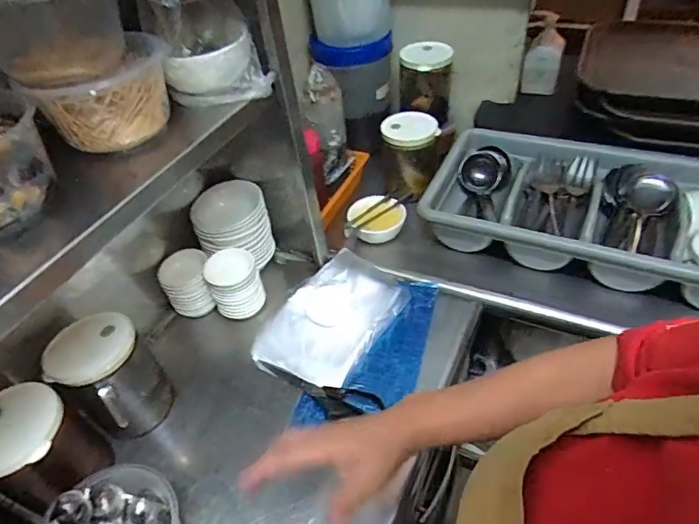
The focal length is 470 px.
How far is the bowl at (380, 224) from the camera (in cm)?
83.1
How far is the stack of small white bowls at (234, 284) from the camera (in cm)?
72.1
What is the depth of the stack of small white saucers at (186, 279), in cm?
74.0
